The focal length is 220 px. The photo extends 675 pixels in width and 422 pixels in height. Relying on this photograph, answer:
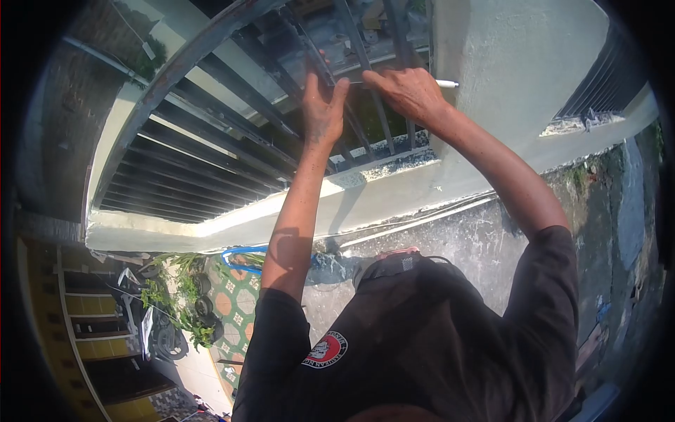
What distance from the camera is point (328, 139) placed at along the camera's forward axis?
0.32 m

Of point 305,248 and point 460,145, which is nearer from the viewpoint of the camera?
point 460,145

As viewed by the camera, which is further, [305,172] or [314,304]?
[314,304]

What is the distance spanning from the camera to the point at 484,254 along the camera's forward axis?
1.55 m

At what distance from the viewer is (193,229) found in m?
0.86

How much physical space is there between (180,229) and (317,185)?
2.749 feet

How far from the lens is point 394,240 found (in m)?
1.81

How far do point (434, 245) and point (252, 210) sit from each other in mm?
1466

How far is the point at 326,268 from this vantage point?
203.0cm

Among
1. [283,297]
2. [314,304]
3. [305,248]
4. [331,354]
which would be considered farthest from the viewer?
[314,304]

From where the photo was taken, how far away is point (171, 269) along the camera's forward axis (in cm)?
194.6

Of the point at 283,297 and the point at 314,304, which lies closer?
the point at 283,297

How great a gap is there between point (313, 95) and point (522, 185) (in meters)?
0.32

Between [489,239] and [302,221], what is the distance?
5.917 ft

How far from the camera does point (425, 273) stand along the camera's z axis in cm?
45.6

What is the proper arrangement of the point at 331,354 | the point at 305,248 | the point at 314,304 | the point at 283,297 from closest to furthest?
the point at 331,354
the point at 283,297
the point at 305,248
the point at 314,304

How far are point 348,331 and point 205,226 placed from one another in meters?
0.88

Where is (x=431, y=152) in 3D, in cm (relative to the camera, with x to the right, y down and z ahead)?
(27.2, -19.2, 61.1)

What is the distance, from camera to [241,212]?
806 mm

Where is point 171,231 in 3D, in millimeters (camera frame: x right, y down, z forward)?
(-746, 73, 719)

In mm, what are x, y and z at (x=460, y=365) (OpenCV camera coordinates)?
(122, 156, 158)

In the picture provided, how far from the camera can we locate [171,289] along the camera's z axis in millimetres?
1857

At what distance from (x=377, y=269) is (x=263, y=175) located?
0.41 meters
